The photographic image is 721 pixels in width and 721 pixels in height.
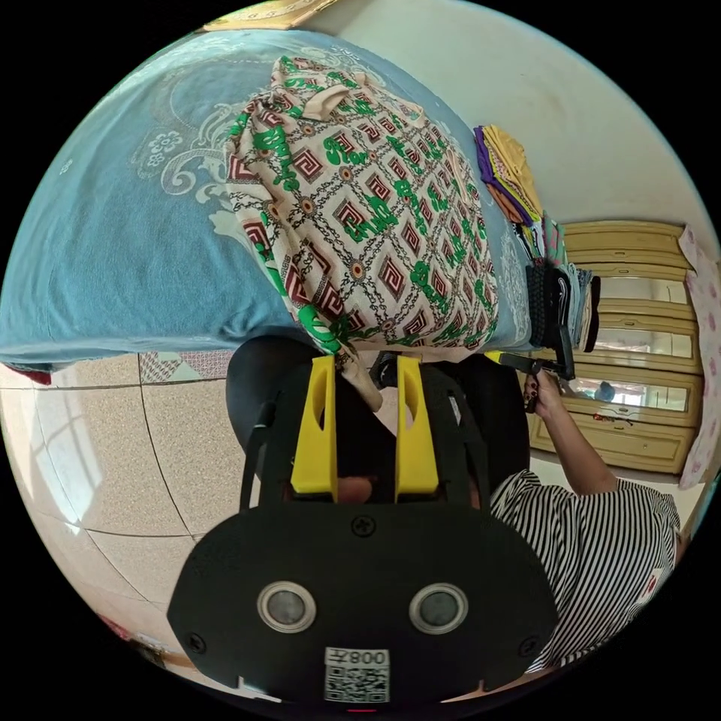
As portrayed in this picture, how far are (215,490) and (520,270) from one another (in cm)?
154.7

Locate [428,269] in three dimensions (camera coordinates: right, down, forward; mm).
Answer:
(103, -150, 301)

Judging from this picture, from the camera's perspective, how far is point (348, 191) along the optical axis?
210mm

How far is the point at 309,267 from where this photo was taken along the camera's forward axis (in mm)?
177

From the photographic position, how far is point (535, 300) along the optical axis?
0.787 m

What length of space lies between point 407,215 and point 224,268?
0.271m

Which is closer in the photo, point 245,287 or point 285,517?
point 285,517

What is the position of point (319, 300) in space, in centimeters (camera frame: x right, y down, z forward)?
(-4.1, -6.2, 19.1)

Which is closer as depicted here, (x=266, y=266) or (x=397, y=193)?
(x=266, y=266)

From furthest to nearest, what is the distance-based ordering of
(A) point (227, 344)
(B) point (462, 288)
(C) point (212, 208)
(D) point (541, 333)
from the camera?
1. (D) point (541, 333)
2. (B) point (462, 288)
3. (A) point (227, 344)
4. (C) point (212, 208)

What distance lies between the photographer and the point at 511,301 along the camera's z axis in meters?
0.598

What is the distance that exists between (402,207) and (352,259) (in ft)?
0.498

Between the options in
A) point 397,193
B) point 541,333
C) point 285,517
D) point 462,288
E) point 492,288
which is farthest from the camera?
point 541,333

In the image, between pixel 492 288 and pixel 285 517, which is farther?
pixel 492 288

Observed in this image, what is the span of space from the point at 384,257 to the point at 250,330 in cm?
18.2

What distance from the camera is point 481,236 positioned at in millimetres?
443

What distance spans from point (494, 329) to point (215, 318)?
56.6 centimetres

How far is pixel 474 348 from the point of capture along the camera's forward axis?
487 millimetres

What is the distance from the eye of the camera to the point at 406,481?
0.205ft

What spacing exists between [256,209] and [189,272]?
7.6 cm

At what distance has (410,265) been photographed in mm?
274

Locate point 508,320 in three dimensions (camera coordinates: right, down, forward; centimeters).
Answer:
(45.6, -14.1, 55.9)

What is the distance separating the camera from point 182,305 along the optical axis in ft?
0.433
